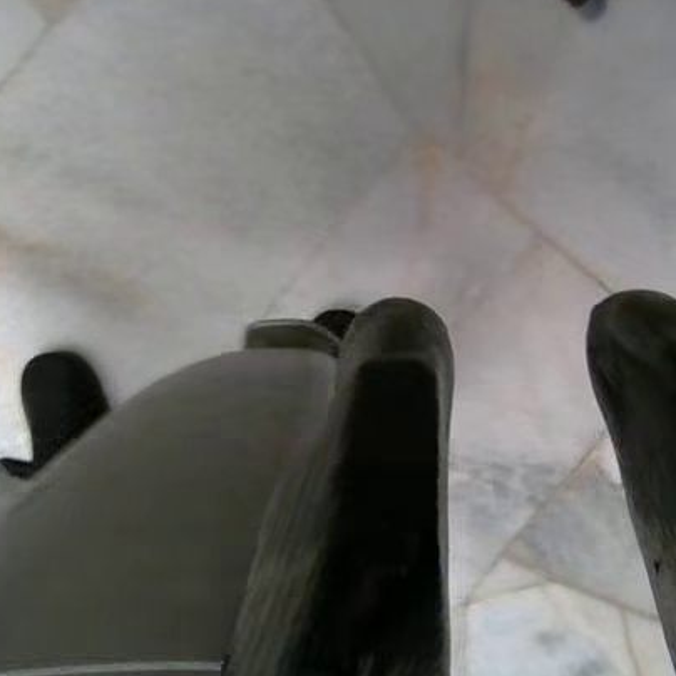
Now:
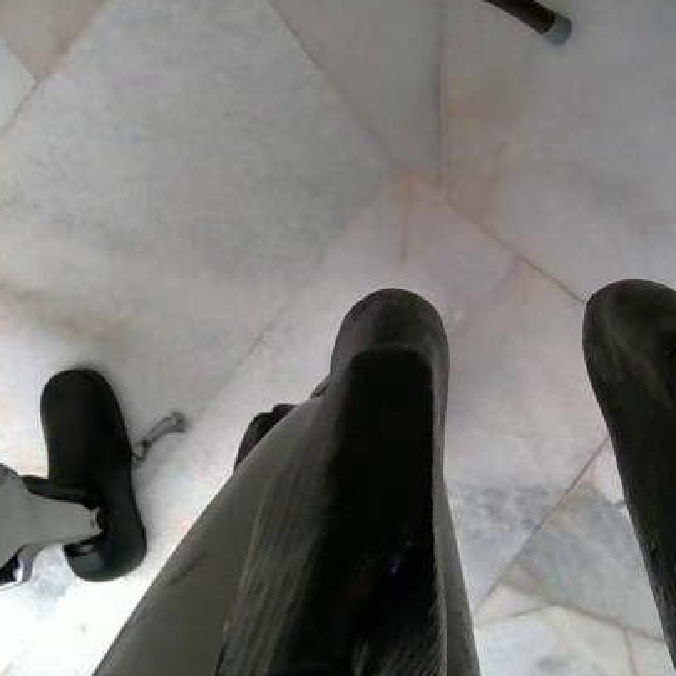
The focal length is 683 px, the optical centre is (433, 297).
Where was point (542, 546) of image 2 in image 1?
[546, 523]
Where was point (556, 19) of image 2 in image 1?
out of view
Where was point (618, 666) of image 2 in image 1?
[613, 643]
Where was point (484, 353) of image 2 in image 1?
[498, 329]
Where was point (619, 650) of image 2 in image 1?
[616, 627]
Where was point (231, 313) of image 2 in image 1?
[243, 276]
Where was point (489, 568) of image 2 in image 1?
[493, 542]
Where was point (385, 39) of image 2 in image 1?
[414, 3]
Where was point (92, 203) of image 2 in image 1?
[103, 155]
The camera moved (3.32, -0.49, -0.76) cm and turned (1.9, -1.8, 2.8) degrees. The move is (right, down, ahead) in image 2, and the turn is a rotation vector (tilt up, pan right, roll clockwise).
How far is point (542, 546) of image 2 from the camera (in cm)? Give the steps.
Match in image 1: (546, 523)
Lens distortion: small
Corrected for the turn = (546, 523) rotated by (-1.9, 1.8, -2.8) degrees = (581, 543)
Disparity in x = 581 - 542 = 39 px
Pixels from centre = 581 - 433 = 148 px
Depth = (focal length · move right - pixels from centre · move ahead) / disparity = (683 · 3.32 - 148 · (-0.76)) / 39 = (2267.56 - (-112.48)) / 39 = 2380.04 / 39 = 61.0 cm
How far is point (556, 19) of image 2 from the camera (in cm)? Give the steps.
Match in image 1: out of view, so can't triangulate
Estimated depth ≈ 62.6 cm
